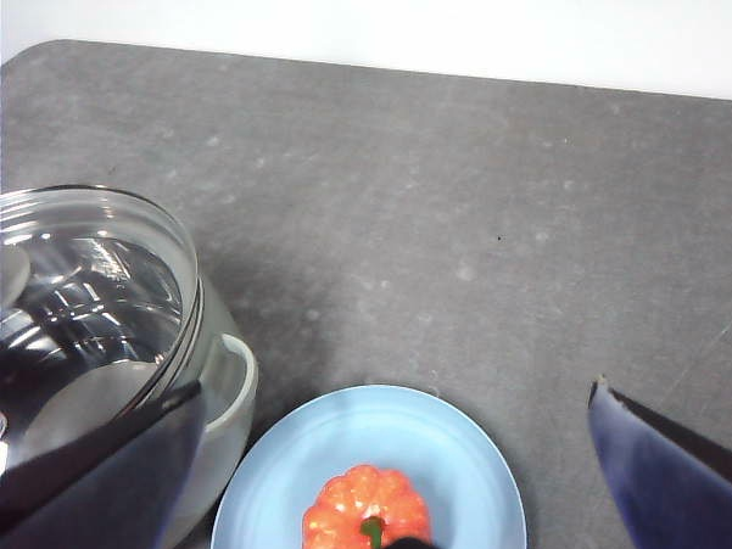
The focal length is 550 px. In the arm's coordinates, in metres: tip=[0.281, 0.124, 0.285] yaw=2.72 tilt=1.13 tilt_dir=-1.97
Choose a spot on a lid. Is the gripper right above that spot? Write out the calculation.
Lid: pixel (85, 293)
Going straight down, the gripper lands: below the picture
Offset right in the picture ≈ -0.245 m
Offset up in the picture ≈ 0.212 m
Picture right, in the arm's axes = (cos(yaw), sin(yaw)) = (cos(2.72), sin(2.72)) = (-0.912, 0.409)
Picture up, in the arm's axes = (-sin(yaw), cos(yaw)) = (-0.409, -0.912)
Move = offset right × picture right + offset up × picture up = -0.245 × (-0.912, 0.409) + 0.212 × (-0.409, -0.912) = (0.137, -0.294) m
Target = tip + move = (0.281, 0.124) + (0.137, -0.294) = (0.418, -0.170) m
Length of the move = √(0.137² + (-0.294)²) = 0.324 m
Lined up (within 0.02 m)? 0.324 ≥ 0.02, so no
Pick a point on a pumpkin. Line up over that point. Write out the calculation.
Pumpkin: pixel (355, 517)
Going straight down, the gripper lands: below the picture
Offset right in the picture ≈ -0.033 m
Offset up in the picture ≈ 0.051 m
Picture right, in the arm's axes = (cos(yaw), sin(yaw)) = (cos(2.72), sin(2.72)) = (-0.912, 0.409)
Picture up, in the arm's axes = (-sin(yaw), cos(yaw)) = (-0.409, -0.912)
Move = offset right × picture right + offset up × picture up = -0.033 × (-0.912, 0.409) + 0.051 × (-0.409, -0.912) = (0.009, -0.060) m
Target = tip + move = (0.281, 0.124) + (0.009, -0.060) = (0.290, 0.064) m
Length of the move = √(0.009² + (-0.060)²) = 0.061 m
Already lined up (within 0.02 m)? 0.061 ≥ 0.02, so no
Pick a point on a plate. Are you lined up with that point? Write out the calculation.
Plate: pixel (463, 476)
Going straight down, the gripper lands: below the picture
Offset right in the picture ≈ 0.037 m
Offset up in the picture ≈ 0.098 m
Picture right, in the arm's axes = (cos(yaw), sin(yaw)) = (cos(2.72), sin(2.72)) = (-0.912, 0.409)
Picture up, in the arm's axes = (-sin(yaw), cos(yaw)) = (-0.409, -0.912)
Move = offset right × picture right + offset up × picture up = 0.037 × (-0.912, 0.409) + 0.098 × (-0.409, -0.912) = (-0.074, -0.074) m
Target = tip + move = (0.281, 0.124) + (-0.074, -0.074) = (0.207, 0.050) m
Length of the move = √((-0.074)² + (-0.074)²) = 0.105 m
Lined up (within 0.02 m)? 0.105 ≥ 0.02, so no
